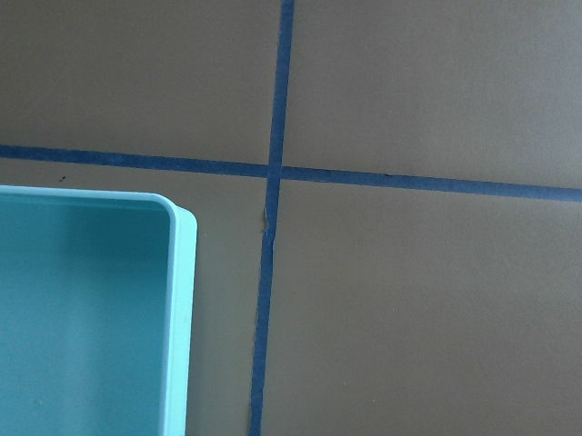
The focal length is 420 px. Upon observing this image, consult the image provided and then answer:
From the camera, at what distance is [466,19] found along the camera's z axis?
13.01 inches

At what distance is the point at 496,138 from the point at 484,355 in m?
0.175

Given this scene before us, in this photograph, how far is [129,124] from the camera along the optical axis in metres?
0.324

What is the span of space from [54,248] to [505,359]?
1.196ft

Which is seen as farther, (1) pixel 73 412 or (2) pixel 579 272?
(2) pixel 579 272

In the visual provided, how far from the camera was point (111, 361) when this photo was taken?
0.318 m

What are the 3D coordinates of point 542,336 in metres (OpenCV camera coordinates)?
(0.204, 0.097, 0.339)

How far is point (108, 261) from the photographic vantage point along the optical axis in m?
0.318

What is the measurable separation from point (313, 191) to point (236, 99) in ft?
0.305

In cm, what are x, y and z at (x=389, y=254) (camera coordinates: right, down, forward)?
(7.8, 3.0, 33.3)

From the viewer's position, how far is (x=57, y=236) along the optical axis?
12.46 inches

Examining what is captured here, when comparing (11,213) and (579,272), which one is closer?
(11,213)

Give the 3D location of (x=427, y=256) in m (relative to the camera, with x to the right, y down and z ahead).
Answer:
(0.109, 0.032, 0.334)

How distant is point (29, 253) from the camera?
1.036 feet

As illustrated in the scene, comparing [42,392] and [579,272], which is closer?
[42,392]

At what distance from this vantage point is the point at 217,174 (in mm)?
327

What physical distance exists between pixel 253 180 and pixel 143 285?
0.382 feet

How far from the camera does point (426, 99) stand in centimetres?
33.1

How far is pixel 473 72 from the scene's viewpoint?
0.332 meters

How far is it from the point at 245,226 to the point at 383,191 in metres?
0.112

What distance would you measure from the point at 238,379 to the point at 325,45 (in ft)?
0.888
